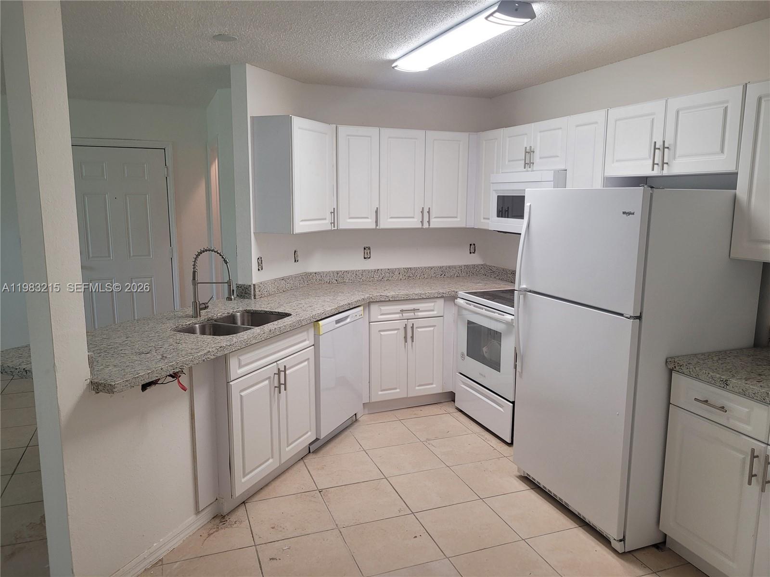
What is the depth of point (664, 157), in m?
2.875
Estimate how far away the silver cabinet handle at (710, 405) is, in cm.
239.3
